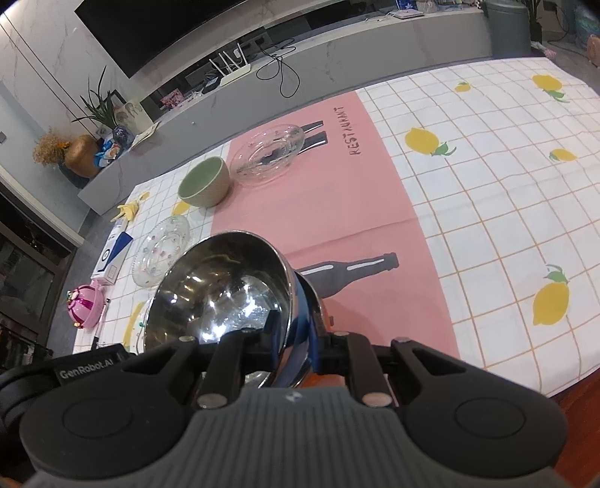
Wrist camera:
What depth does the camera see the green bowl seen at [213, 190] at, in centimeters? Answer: 42.0
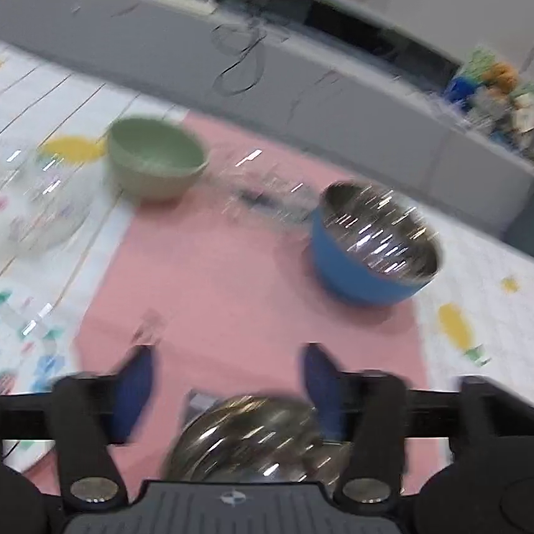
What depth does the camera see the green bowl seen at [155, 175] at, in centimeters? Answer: 37.0
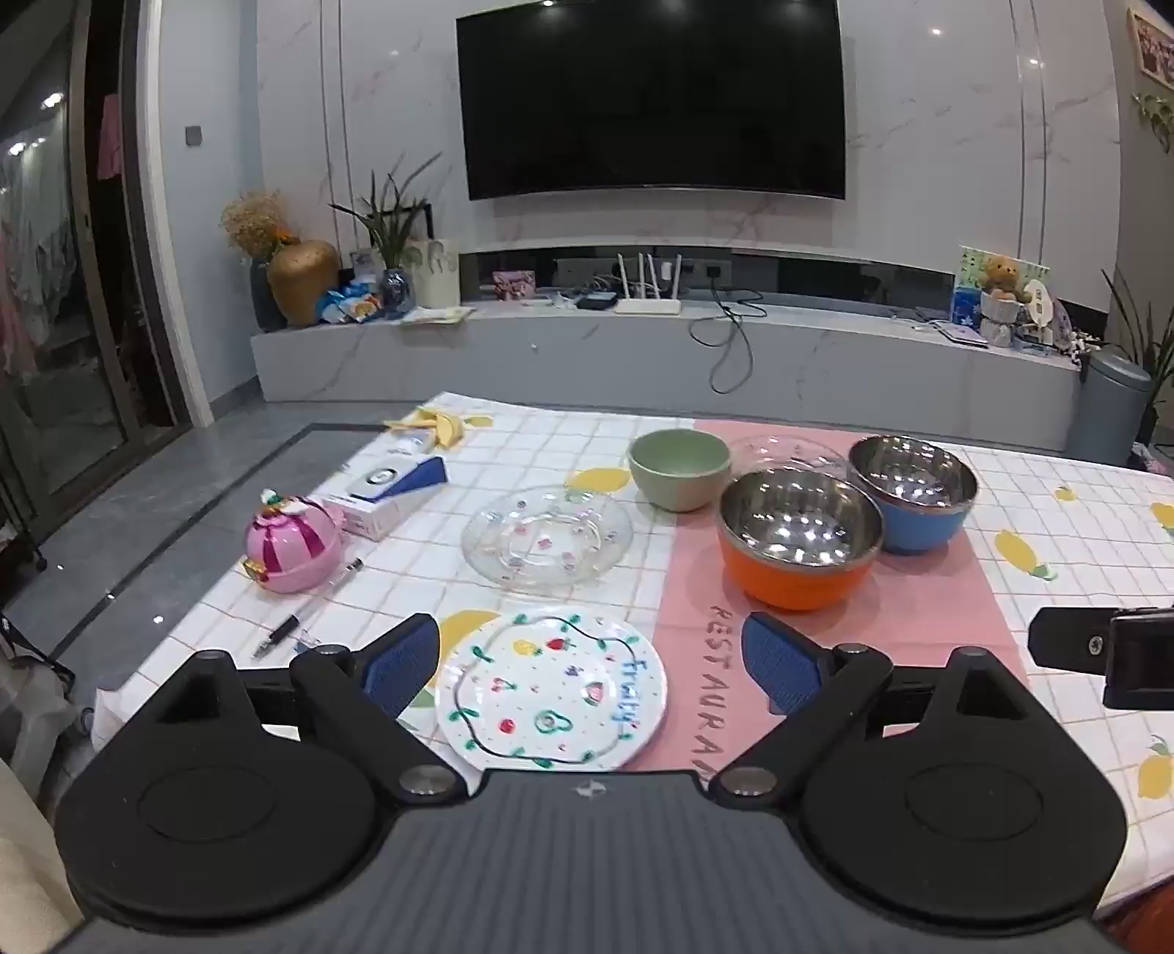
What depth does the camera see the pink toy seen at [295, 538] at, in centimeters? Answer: 40.2
